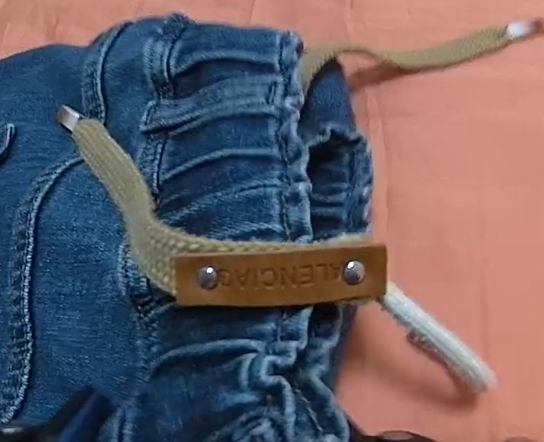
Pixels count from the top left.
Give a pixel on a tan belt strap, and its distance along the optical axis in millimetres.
(136,207), 178 mm
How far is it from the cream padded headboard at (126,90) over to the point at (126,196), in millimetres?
not in the image
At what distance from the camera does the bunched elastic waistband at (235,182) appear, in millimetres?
approximately 174 mm
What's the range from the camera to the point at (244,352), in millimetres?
approximately 129 mm
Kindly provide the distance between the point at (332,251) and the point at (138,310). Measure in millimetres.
approximately 65 mm
